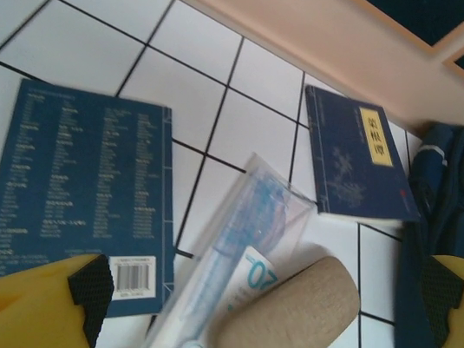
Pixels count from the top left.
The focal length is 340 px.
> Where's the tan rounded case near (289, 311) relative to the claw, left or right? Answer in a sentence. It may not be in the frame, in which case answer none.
The answer is right.
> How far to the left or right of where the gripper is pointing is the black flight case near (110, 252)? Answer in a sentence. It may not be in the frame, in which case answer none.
none
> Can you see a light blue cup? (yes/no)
No.
